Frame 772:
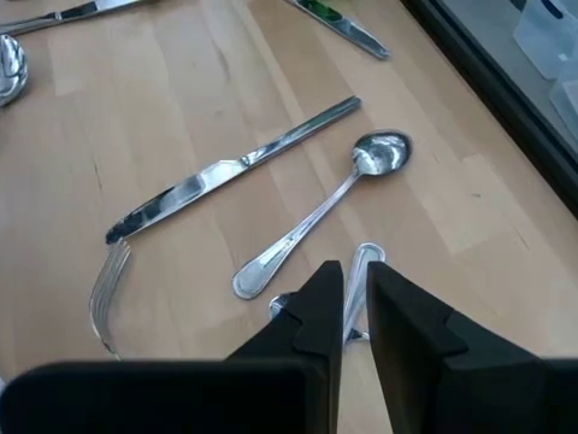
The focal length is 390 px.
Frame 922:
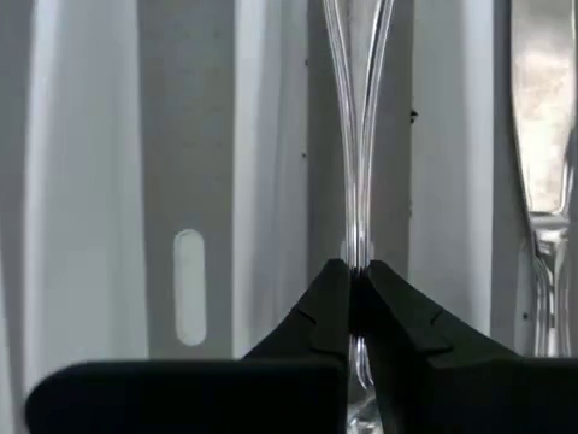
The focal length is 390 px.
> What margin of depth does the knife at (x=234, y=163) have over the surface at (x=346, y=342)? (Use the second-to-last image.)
I'd say 2.6 inches.
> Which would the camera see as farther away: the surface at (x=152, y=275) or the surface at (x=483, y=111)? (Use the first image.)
It's the surface at (x=483, y=111).
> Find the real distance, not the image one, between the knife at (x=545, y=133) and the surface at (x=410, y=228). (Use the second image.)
Just about 2.0 inches.
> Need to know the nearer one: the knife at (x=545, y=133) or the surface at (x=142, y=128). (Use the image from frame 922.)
The knife at (x=545, y=133), it seems.
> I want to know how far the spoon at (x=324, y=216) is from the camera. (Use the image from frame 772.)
I'd estimate 11.2 inches.
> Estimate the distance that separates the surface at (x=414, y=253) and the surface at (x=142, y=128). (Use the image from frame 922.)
Roughly 3.9 inches in a straight line.
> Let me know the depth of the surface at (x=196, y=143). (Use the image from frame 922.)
The camera is 5.2 inches from the surface at (x=196, y=143).
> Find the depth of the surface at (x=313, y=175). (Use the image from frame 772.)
Somewhere near 11.8 inches.
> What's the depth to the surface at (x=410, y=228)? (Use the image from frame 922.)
Estimated at 4.8 inches.
